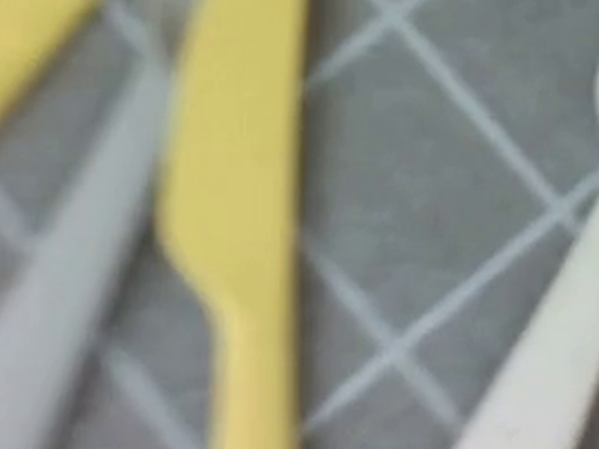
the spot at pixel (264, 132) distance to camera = 0.244 meters.
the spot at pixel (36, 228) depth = 0.254 meters.
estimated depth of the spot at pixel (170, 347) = 0.250 meters.
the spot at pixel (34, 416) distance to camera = 0.241 meters.
